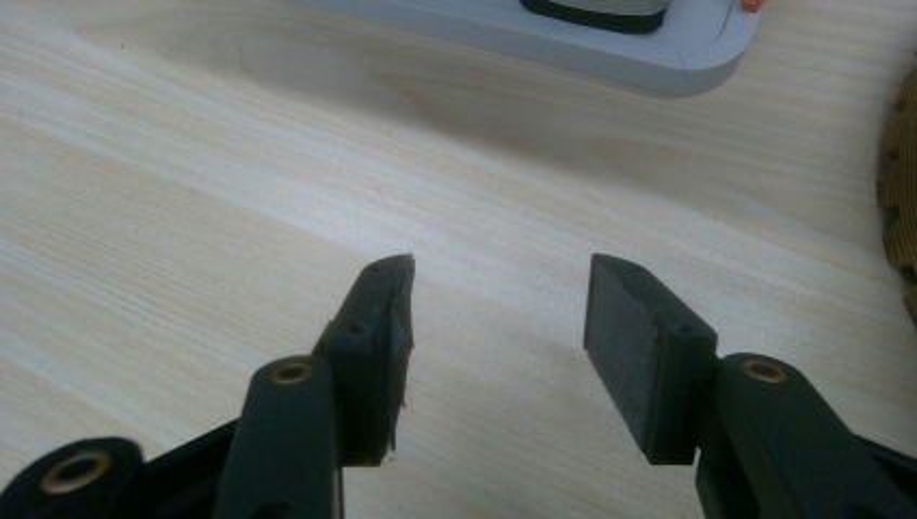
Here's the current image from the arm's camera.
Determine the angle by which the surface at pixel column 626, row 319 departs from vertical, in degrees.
~11°
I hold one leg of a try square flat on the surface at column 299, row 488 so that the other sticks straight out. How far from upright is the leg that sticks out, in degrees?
~50°
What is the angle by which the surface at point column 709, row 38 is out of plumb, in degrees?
~88°
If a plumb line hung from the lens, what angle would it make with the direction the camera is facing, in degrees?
~22°
